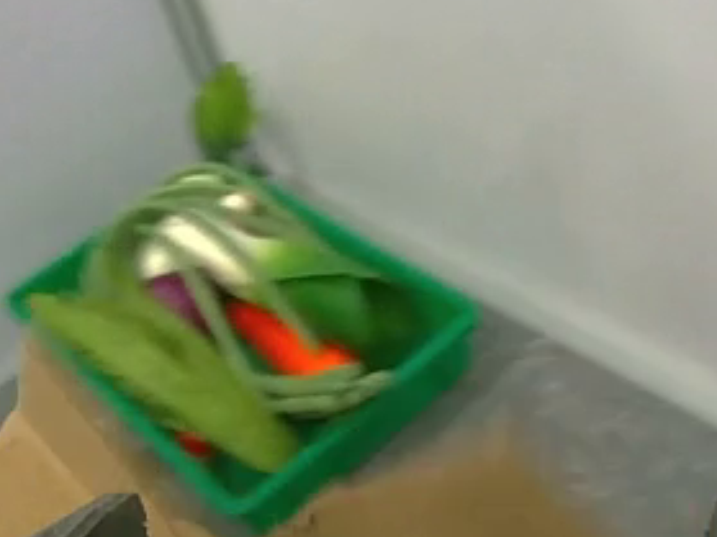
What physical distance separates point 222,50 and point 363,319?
0.389m

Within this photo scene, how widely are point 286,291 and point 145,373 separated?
125 mm

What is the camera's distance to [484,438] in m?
0.744

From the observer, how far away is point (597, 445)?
71.6cm

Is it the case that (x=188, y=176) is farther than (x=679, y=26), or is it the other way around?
(x=188, y=176)

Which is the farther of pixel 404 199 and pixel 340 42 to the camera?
pixel 404 199

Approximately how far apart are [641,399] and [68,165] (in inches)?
22.43

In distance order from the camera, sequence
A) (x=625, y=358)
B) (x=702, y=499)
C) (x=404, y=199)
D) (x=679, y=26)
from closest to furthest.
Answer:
1. (x=679, y=26)
2. (x=702, y=499)
3. (x=625, y=358)
4. (x=404, y=199)

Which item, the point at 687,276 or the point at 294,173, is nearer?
the point at 687,276

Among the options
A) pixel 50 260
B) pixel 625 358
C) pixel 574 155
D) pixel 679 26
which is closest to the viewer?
pixel 679 26

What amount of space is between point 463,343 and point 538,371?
0.217ft

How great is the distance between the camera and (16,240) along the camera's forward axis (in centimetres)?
96.8

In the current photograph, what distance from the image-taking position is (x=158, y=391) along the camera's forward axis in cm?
75.5

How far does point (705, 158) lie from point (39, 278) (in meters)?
0.585

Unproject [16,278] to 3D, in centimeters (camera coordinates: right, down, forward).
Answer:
(-32.2, 1.2, 98.1)

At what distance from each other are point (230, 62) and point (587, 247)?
1.265ft

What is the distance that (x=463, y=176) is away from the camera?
32.94 inches

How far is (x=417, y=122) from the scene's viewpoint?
84.2 centimetres

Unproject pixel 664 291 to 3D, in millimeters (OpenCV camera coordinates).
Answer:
(224, 17, 726)

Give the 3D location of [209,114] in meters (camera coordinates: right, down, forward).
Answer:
(-0.134, -0.138, 0.951)

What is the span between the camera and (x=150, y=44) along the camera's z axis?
0.989 metres

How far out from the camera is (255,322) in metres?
0.816

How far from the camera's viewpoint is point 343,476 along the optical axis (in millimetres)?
744
